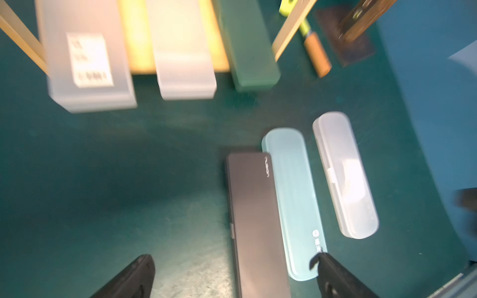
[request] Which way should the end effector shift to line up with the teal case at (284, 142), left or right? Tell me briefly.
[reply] Easy: right.
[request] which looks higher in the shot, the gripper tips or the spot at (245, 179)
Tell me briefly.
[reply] The spot at (245, 179) is higher in the shot.
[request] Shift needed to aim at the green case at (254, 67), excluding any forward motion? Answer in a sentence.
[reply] 26 mm right and 87 mm up should do it.
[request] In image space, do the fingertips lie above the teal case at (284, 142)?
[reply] No.
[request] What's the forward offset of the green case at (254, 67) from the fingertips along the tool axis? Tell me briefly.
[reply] Estimated 208 mm.
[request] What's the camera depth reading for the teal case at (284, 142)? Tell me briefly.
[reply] Roughly 271 mm.
